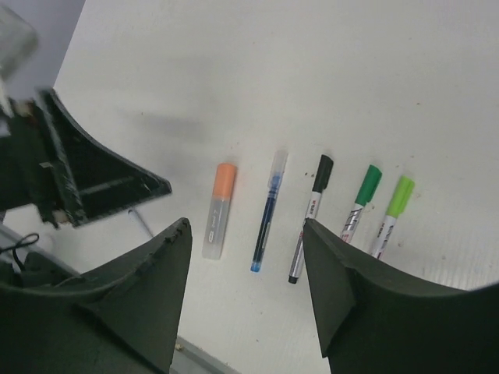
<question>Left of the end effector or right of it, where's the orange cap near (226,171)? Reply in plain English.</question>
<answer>To grasp the orange cap near (226,171), the jaws have to slide left.</answer>
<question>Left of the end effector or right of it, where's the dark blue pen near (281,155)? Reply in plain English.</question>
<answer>To grasp the dark blue pen near (281,155), the jaws have to slide right.</answer>
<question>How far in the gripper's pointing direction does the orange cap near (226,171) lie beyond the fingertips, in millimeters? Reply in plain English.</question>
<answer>The approach-axis offset between the TCP and the orange cap near (226,171) is 171 millimeters.</answer>
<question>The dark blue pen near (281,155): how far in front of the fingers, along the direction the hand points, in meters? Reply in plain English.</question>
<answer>The axial distance from the jaws to the dark blue pen near (281,155) is 0.178 meters.</answer>
